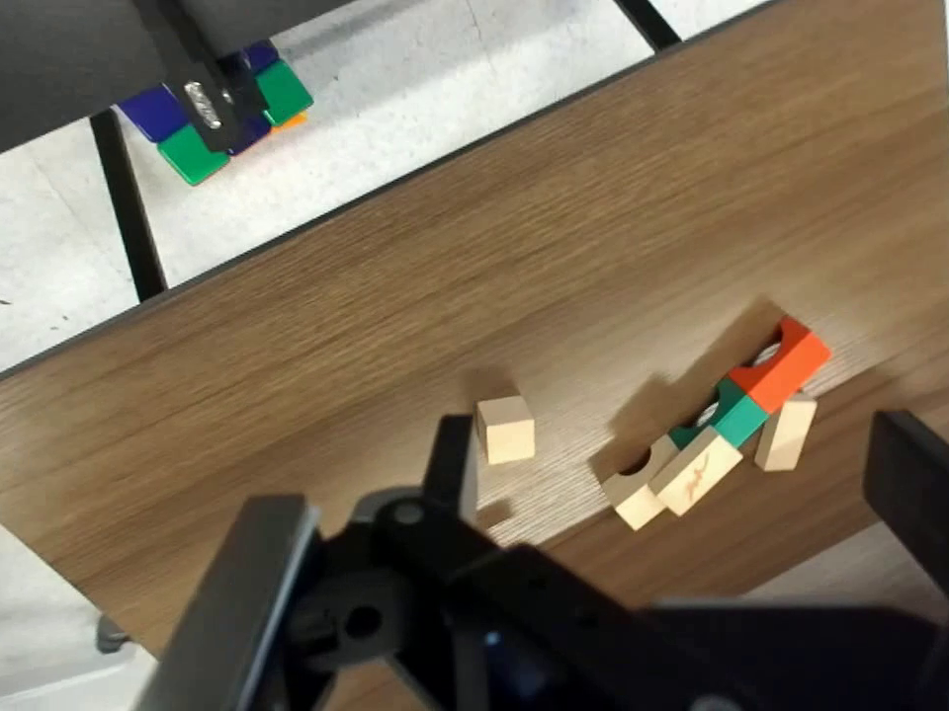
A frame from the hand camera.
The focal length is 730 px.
Starting at the green block at pixel x=290, y=100 in the picture, which direction, right or left, leads horizontally to the pale block at pixel x=707, y=457?
Answer:
right
Which way would a fan aimed from the green block at pixel x=290, y=100 at the orange block at pixel x=769, y=381 push the air, left or right as seen by the camera?
Answer:
right
